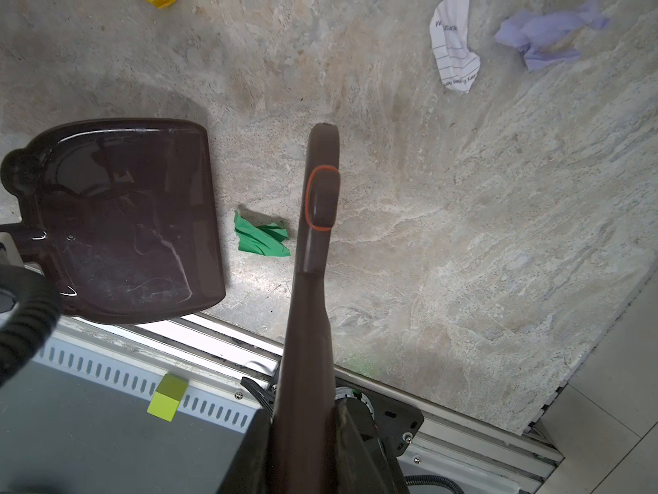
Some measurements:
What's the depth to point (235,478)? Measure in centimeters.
6

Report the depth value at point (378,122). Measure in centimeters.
28

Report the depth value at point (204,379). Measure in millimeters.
311

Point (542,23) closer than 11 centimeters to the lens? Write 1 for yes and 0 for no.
0

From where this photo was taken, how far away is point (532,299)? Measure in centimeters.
35

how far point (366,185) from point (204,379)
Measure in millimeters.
281

